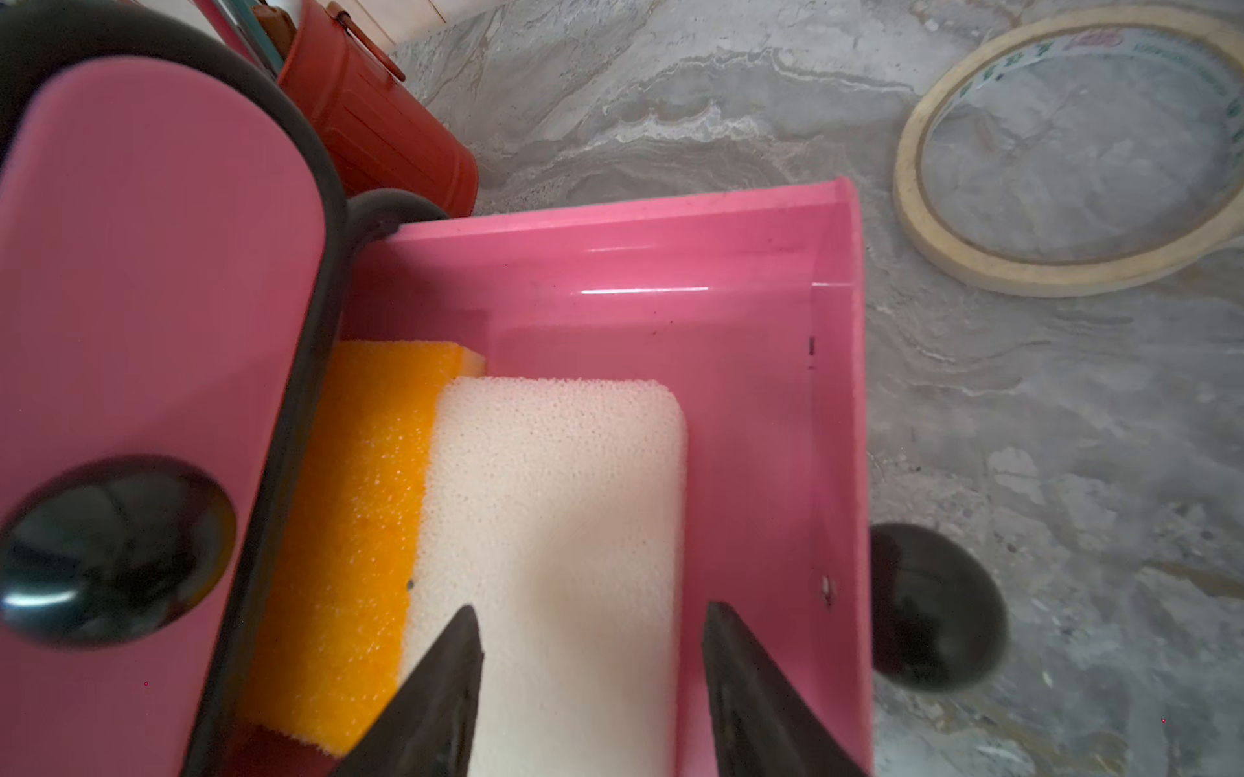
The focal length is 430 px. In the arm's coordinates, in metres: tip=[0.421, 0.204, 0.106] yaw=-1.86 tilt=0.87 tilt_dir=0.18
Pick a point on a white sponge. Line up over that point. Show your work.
White sponge: pixel (551, 511)
Spot straight below the gripper: (615, 624)
Offset right in the picture ≈ -0.013 m
Offset up in the picture ≈ 0.023 m
Picture right, in the arm's axes = (cos(yaw), sin(yaw)) = (cos(-1.86), sin(-1.86)) = (-0.285, -0.958)
Picture up, in the arm's axes = (-sin(yaw), cos(yaw)) = (0.958, -0.285)
Move = offset right * picture right + offset up * picture up = -0.013 * (-0.285, -0.958) + 0.023 * (0.958, -0.285) = (0.026, 0.006) m
Goal = tip + move = (0.421, 0.204) + (0.026, 0.006) = (0.447, 0.210) m
Distance to move = sqrt(0.026^2 + 0.006^2) = 0.027 m
Already lined up (within 0.02 m)? 0.027 >= 0.02, so no
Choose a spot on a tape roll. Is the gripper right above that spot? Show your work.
Tape roll: pixel (1077, 147)
Spot straight below the gripper: (615, 624)
Offset right in the picture ≈ 0.136 m
Offset up in the picture ≈ 0.136 m
Picture right, in the arm's axes = (cos(yaw), sin(yaw)) = (cos(-1.86), sin(-1.86)) = (-0.285, -0.958)
Picture up, in the arm's axes = (-sin(yaw), cos(yaw)) = (0.958, -0.285)
Move = offset right * picture right + offset up * picture up = 0.136 * (-0.285, -0.958) + 0.136 * (0.958, -0.285) = (0.092, -0.169) m
Goal = tip + move = (0.421, 0.204) + (0.092, -0.169) = (0.513, 0.035) m
Distance to move = sqrt(0.092^2 + (-0.169)^2) = 0.192 m
Lined up (within 0.02 m)? 0.192 >= 0.02, so no
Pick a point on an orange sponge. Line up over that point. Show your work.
Orange sponge: pixel (362, 523)
Spot straight below the gripper: (615, 624)
Offset right in the picture ≈ -0.079 m
Offset up in the picture ≈ 0.020 m
Picture right, in the arm's axes = (cos(yaw), sin(yaw)) = (cos(-1.86), sin(-1.86)) = (-0.285, -0.958)
Picture up, in the arm's axes = (-sin(yaw), cos(yaw)) = (0.958, -0.285)
Move = offset right * picture right + offset up * picture up = -0.079 * (-0.285, -0.958) + 0.020 * (0.958, -0.285) = (0.042, 0.070) m
Goal = tip + move = (0.421, 0.204) + (0.042, 0.070) = (0.463, 0.274) m
Distance to move = sqrt(0.042^2 + 0.070^2) = 0.082 m
Already lined up (within 0.02 m)? 0.082 >= 0.02, so no
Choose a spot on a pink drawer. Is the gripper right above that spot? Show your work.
Pink drawer: pixel (673, 269)
Spot straight below the gripper: (615, 624)
Offset right in the picture ≈ 0.014 m
Offset up in the picture ≈ 0.089 m
Picture right, in the arm's axes = (cos(yaw), sin(yaw)) = (cos(-1.86), sin(-1.86)) = (-0.285, -0.958)
Picture up, in the arm's axes = (-sin(yaw), cos(yaw)) = (0.958, -0.285)
Move = offset right * picture right + offset up * picture up = 0.014 * (-0.285, -0.958) + 0.089 * (0.958, -0.285) = (0.081, -0.039) m
Goal = tip + move = (0.421, 0.204) + (0.081, -0.039) = (0.502, 0.165) m
Distance to move = sqrt(0.081^2 + (-0.039)^2) = 0.090 m
Lined up (within 0.02 m)? 0.090 >= 0.02, so no
